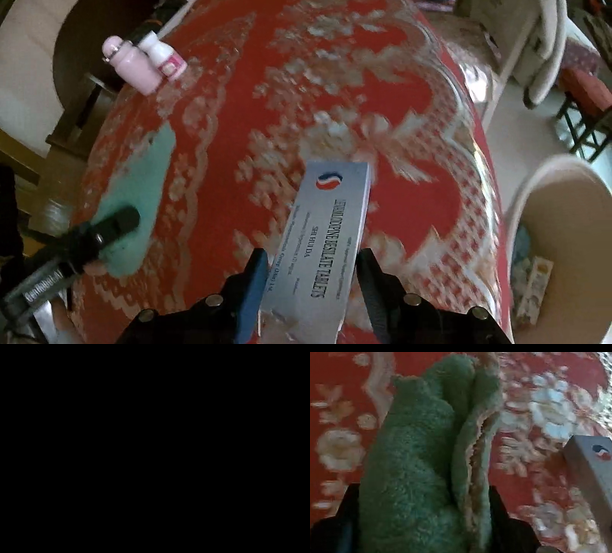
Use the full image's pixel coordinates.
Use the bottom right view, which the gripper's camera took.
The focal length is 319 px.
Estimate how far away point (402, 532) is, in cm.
8.9
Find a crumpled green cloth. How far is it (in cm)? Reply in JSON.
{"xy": [426, 472], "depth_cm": 10.0}
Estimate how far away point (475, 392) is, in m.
0.12
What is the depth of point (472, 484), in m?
0.10
